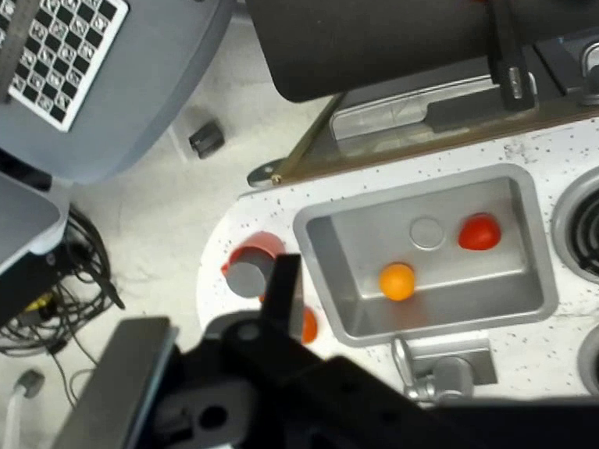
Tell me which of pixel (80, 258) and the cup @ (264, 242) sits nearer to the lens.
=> the cup @ (264, 242)
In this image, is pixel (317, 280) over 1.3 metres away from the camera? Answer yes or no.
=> no
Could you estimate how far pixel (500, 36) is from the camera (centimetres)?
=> approx. 33.0 centimetres
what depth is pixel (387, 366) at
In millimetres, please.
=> approx. 660 millimetres
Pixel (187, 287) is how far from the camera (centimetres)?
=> approx. 154.6 centimetres
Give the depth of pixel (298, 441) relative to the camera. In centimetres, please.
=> approx. 9.7 centimetres
